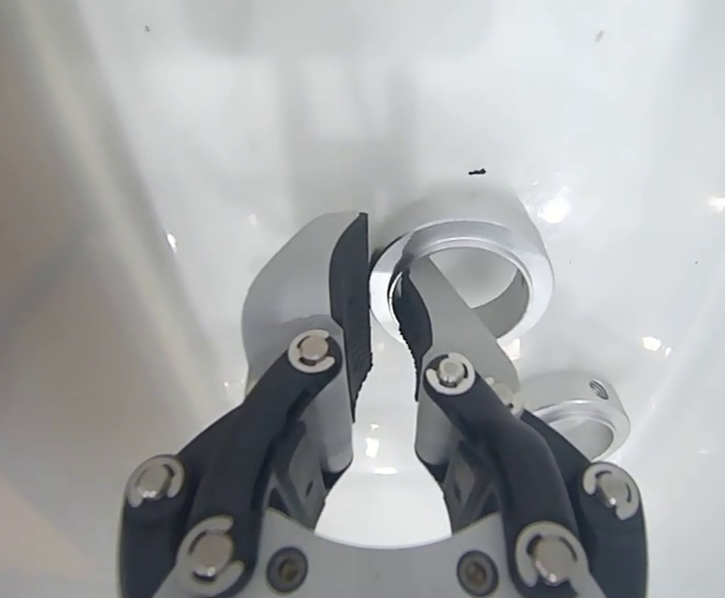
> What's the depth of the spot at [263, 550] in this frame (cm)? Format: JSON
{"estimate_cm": 6.5}
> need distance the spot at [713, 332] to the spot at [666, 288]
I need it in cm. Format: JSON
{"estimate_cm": 3.2}
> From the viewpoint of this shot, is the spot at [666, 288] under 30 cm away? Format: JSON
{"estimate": true}
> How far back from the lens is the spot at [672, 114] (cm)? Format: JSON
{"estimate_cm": 10.4}
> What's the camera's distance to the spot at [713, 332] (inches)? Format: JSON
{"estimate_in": 6.0}
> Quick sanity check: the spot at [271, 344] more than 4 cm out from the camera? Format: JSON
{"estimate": true}
